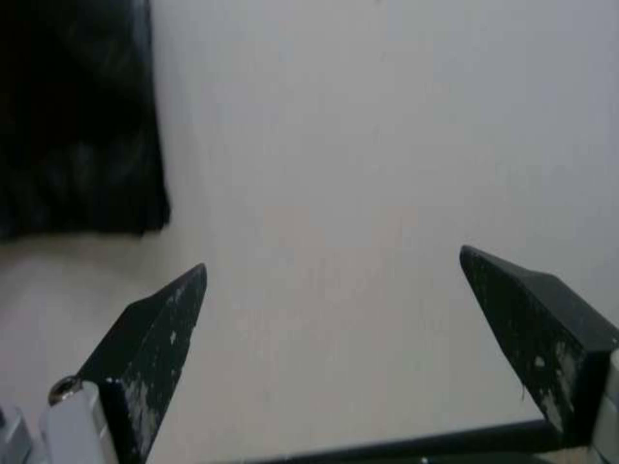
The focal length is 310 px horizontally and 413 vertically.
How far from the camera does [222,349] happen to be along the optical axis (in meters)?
0.472

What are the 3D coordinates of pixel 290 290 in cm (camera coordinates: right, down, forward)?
(-3.0, 6.3, 45.9)

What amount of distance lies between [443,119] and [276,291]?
29.2cm

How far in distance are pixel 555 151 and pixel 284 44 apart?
39.7 cm

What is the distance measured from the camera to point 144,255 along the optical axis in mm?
430

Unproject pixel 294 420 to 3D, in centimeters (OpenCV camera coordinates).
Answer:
(-2.6, 23.1, 51.3)

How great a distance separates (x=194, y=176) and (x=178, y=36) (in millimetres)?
126

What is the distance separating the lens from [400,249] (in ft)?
1.507

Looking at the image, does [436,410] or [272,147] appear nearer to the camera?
[272,147]

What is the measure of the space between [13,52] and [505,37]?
1.861 feet

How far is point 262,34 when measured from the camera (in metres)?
0.378

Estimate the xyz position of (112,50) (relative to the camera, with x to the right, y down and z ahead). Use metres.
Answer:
(-0.194, -0.134, 0.302)

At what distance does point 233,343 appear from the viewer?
47.1 cm

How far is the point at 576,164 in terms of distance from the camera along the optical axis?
0.452m

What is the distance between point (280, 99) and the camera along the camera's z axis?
0.397 meters

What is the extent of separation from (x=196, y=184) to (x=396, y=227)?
0.279 meters

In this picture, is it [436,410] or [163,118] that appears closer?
[163,118]

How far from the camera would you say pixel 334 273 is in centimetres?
45.9

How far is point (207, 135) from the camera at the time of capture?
0.399 metres

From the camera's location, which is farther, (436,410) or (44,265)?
(436,410)

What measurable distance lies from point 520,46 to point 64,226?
595 mm
